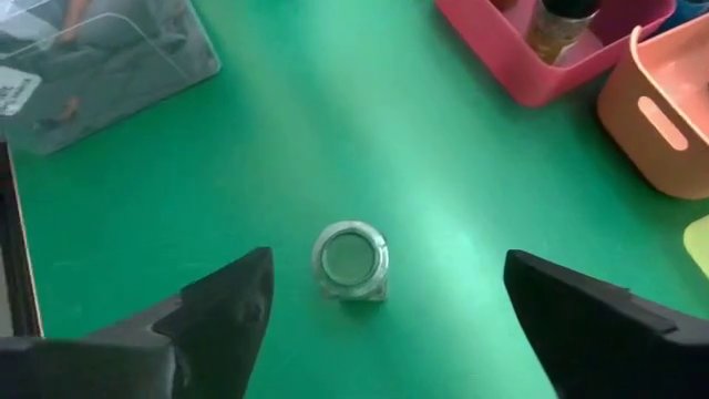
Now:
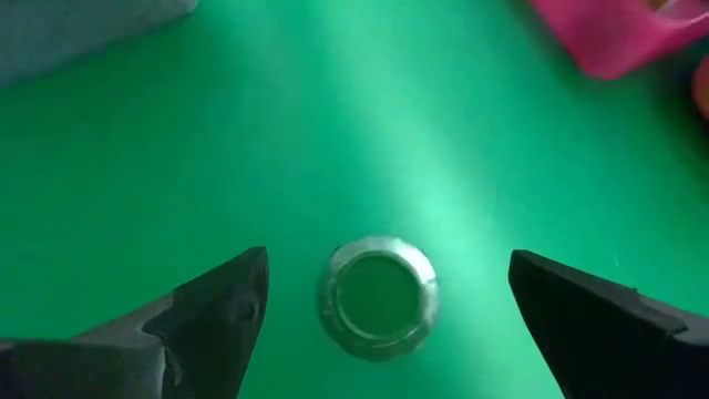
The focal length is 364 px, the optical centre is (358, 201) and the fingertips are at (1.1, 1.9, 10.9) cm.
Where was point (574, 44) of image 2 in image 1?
[506, 83]
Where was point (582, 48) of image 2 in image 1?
[512, 85]
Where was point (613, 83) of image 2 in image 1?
[539, 110]
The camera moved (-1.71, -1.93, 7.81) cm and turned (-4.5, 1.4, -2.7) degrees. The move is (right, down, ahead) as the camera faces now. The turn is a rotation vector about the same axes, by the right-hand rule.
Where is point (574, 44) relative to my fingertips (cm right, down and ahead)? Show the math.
Match in image 1: (506, 83)
Lens distortion: small
Corrected for the turn = (506, 83) rotated by (4.5, -1.4, 2.7) degrees = (506, 59)
Parallax in x = 506 - 574 = -68 px
Pixels from centre = 506 - 358 = 148 px
Depth = (focal length * move right - pixels from centre * move ahead) / parallax = (364 * (-1.71) - 148 * 7.81) / (-68) = (-622.44 - 1155.88) / (-68) = -1778.32 / (-68) = 26.2 cm
Right of the camera ≈ 15.7 cm
Down from the camera ≈ -11.5 cm
From the fingertips = (right, down, depth) - fingertips = (15.7, -11.5, 26.2) - (1.1, 1.9, 10.9) = (14.6, -13.4, 15.3) cm
Between the fingers? no
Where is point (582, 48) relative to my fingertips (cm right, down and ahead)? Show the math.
Match in image 1: (512, 85)
Lens distortion: small
Corrected for the turn = (512, 85) rotated by (4.5, -1.4, 2.7) degrees = (512, 61)
Parallax in x = 512 - 582 = -70 px
Pixels from centre = 512 - 358 = 154 px
Depth = (focal length * move right - pixels from centre * move ahead) / parallax = (364 * (-1.71) - 154 * 7.81) / (-70) = (-622.44 - 1202.74) / (-70) = -1825.18 / (-70) = 26.1 cm
Right of the camera ≈ 16.3 cm
Down from the camera ≈ -11.1 cm
From the fingertips = (right, down, depth) - fingertips = (16.3, -11.1, 26.1) - (1.1, 1.9, 10.9) = (15.2, -13.0, 15.2) cm
Between the fingers? no
